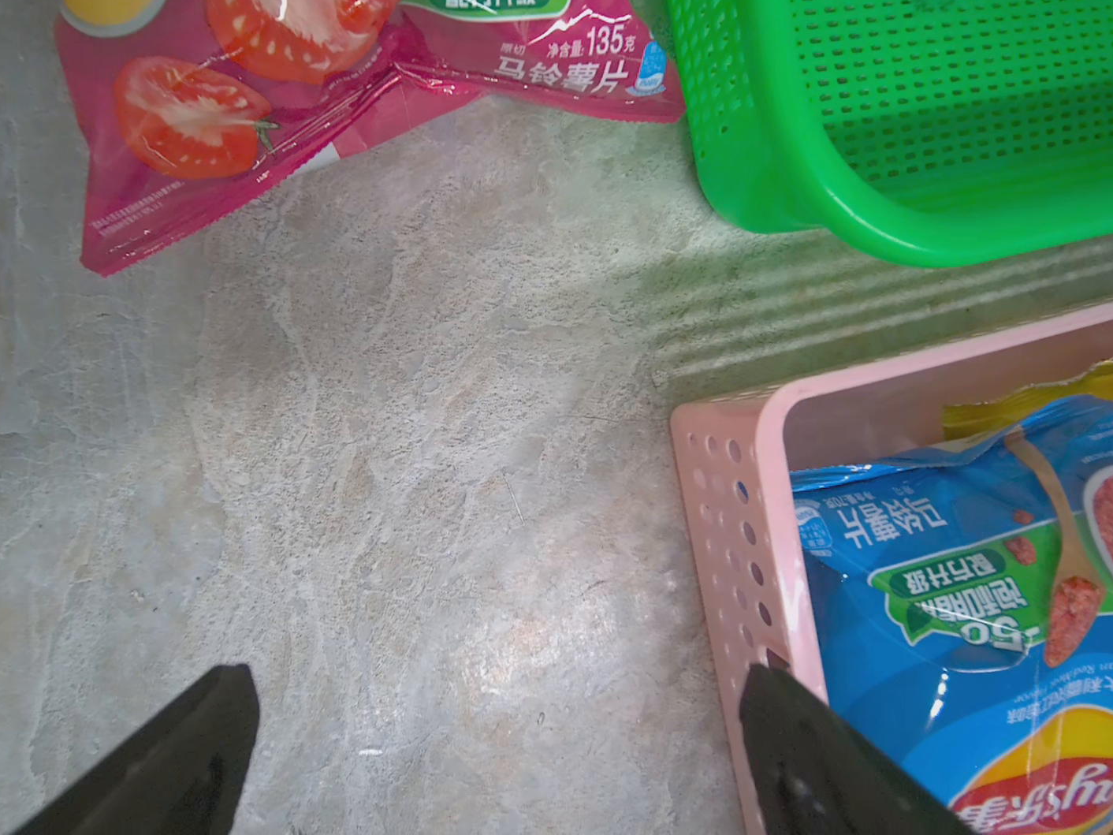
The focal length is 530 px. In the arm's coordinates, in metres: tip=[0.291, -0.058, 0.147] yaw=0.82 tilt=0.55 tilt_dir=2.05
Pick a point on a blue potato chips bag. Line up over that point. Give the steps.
Blue potato chips bag: at (1007, 688)
Going straight down, the gripper lands at: (439, 523)
Offset right in the picture: about 0.189 m
Offset up in the picture: about -0.045 m
Picture right, in the arm's axes = (cos(yaw), sin(yaw)) = (cos(0.82), sin(0.82)) = (0.682, 0.731)
Picture up, in the arm's axes = (-sin(yaw), cos(yaw)) = (-0.731, 0.682)
Move = offset right * picture right + offset up * picture up = 0.189 * (0.682, 0.731) + (-0.045) * (-0.731, 0.682) = (0.162, 0.107) m
New position = tip + move = (0.291, -0.058) + (0.162, 0.107) = (0.453, 0.049) m
Length of the move = sqrt(0.162^2 + 0.107^2) = 0.194 m
Lined up before moving (within 0.02 m)? 0.194 >= 0.02, so no
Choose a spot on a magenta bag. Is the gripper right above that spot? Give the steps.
Magenta bag: at (272, 28)
Going straight down, the gripper lands at: (439, 523)
Offset right in the picture: about -0.052 m
Offset up in the picture: about 0.140 m
Picture right, in the arm's axes = (cos(yaw), sin(yaw)) = (cos(0.82), sin(0.82)) = (0.682, 0.731)
Picture up, in the arm's axes = (-sin(yaw), cos(yaw)) = (-0.731, 0.682)
Move = offset right * picture right + offset up * picture up = -0.052 * (0.682, 0.731) + 0.140 * (-0.731, 0.682) = (-0.138, 0.057) m
New position = tip + move = (0.291, -0.058) + (-0.138, 0.057) = (0.153, -0.001) m
Length of the move = sqrt((-0.138)^2 + 0.057^2) = 0.149 m
Lined up (within 0.02 m)? 0.149 >= 0.02, so no
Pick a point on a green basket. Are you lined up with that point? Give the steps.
Green basket: at (981, 74)
Going straight down, the gripper lands at: (439, 523)
Offset right in the picture: about 0.290 m
Offset up in the picture: about 0.215 m
Picture right, in the arm's axes = (cos(yaw), sin(yaw)) = (cos(0.82), sin(0.82)) = (0.682, 0.731)
Picture up, in the arm's axes = (-sin(yaw), cos(yaw)) = (-0.731, 0.682)
Move = offset right * picture right + offset up * picture up = 0.290 * (0.682, 0.731) + 0.215 * (-0.731, 0.682) = (0.041, 0.359) m
New position = tip + move = (0.291, -0.058) + (0.041, 0.359) = (0.332, 0.301) m
Length of the move = sqrt(0.041^2 + 0.359^2) = 0.361 m
Lined up (within 0.02 m)? 0.361 >= 0.02, so no
